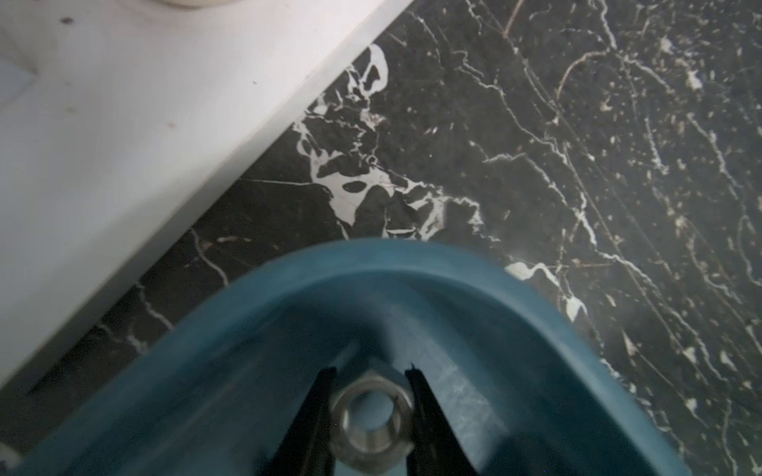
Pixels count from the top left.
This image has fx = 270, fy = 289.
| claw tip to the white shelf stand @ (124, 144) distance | 4.6 inches |
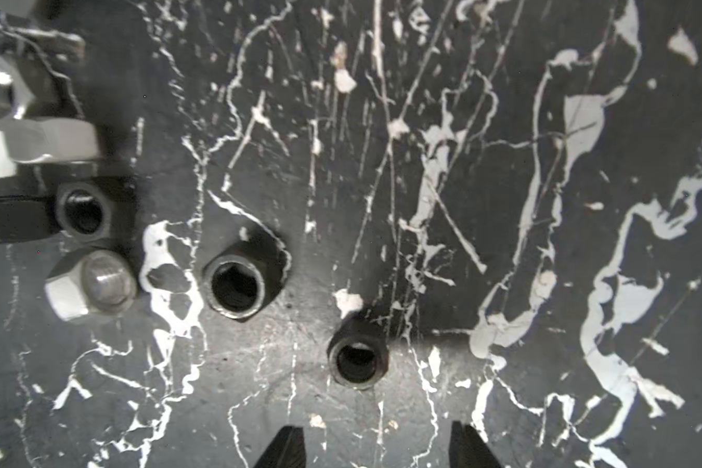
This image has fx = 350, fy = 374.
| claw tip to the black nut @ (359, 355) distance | 1.5 inches |
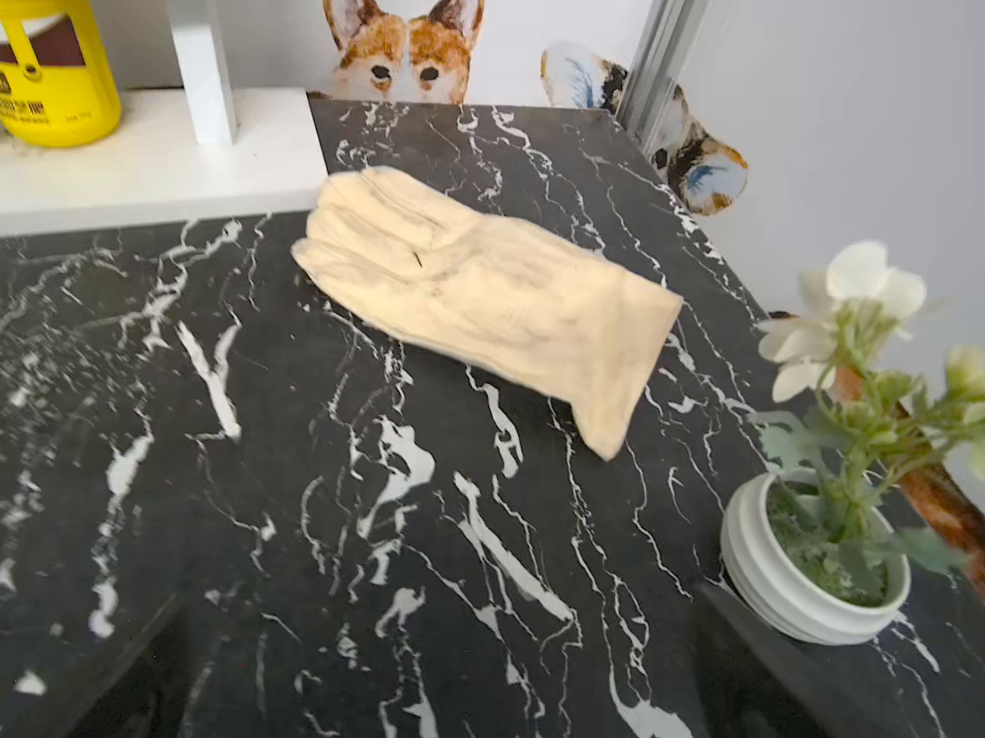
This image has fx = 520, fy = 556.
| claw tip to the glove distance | 9.3 inches |
